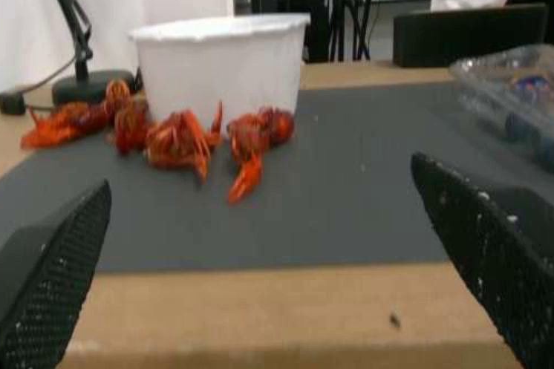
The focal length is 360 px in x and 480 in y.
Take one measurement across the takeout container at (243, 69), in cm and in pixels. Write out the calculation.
Physical size ≈ 18.0 cm
Edges: (142, 78), (300, 65)
Size in pixels = √((300 - 142)² + (78 - 65)²) = 159 px
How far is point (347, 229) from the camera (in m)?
0.238
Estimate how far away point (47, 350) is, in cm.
8.0
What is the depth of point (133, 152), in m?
0.388
